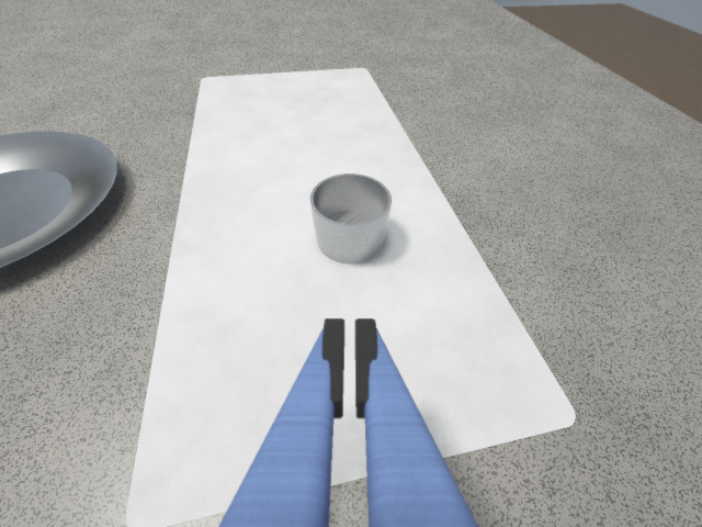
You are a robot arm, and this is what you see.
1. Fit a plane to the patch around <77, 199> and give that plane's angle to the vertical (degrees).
68
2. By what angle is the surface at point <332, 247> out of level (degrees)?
85
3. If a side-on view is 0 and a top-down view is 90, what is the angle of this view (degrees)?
50
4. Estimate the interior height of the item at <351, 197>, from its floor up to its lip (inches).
1.3
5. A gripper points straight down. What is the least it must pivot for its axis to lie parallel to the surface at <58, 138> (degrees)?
73
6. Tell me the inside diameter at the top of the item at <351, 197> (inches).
2.0
